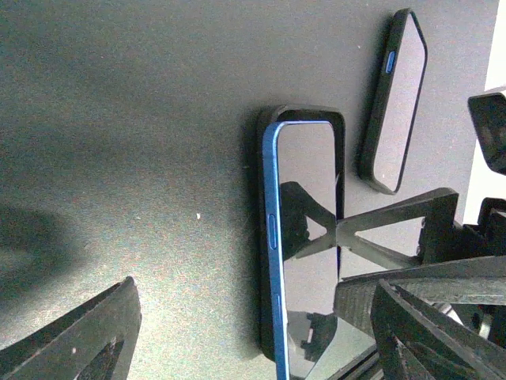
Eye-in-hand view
The black case located at (x=292, y=112) is staying where it is; to get the phone located at (x=385, y=146) there, must it go farther from the camera or closer to it?
Options: farther | closer
Answer: closer
If the black case located at (x=292, y=112) were picked up and set down at the phone located at (x=385, y=146), which way would it have moved across the image: left or right?
Options: left | right
Answer: right
Based on this camera view, which vertical direction (up or down) moves the gripper away from the black case located at (x=292, y=112)?
Options: down | up
Answer: down
